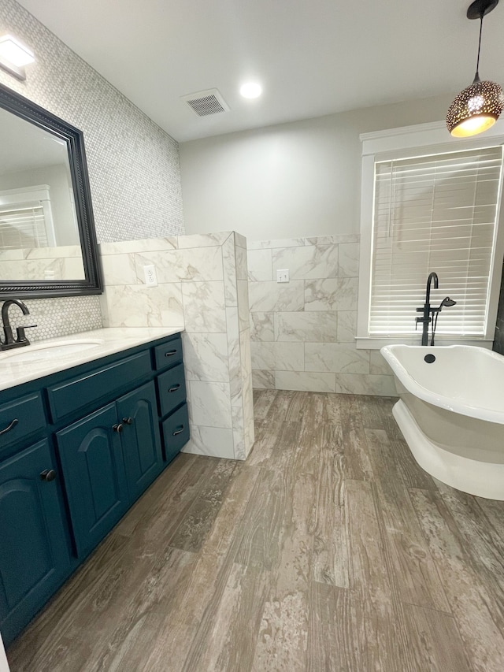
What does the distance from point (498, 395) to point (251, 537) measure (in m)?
1.92

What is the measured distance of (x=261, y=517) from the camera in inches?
56.7

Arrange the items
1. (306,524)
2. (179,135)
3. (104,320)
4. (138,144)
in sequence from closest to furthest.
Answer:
(306,524)
(104,320)
(138,144)
(179,135)

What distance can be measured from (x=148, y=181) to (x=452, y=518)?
3.11 meters

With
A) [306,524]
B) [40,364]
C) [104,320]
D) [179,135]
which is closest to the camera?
[40,364]

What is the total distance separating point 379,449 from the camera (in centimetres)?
197

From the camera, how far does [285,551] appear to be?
4.12ft

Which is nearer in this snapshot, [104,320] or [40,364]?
[40,364]

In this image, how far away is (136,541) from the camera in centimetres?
134

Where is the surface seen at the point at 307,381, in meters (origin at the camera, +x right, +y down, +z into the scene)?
(0.58, 0.48, 3.00)

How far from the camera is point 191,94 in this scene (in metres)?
2.20

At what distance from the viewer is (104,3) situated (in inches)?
57.9

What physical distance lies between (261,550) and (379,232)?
2587 millimetres

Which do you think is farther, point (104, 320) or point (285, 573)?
point (104, 320)

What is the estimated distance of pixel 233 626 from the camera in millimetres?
995

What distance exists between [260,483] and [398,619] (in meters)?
0.85

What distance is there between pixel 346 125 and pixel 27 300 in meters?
2.83

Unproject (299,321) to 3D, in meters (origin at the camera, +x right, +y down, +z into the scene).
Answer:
(0.48, -0.15, 2.90)

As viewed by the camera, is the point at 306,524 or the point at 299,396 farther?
the point at 299,396

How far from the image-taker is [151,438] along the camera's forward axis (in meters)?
1.60

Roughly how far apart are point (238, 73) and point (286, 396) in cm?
266

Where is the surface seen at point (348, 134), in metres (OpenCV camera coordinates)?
(0.86, -1.80, 2.55)

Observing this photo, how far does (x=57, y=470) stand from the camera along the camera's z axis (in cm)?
105
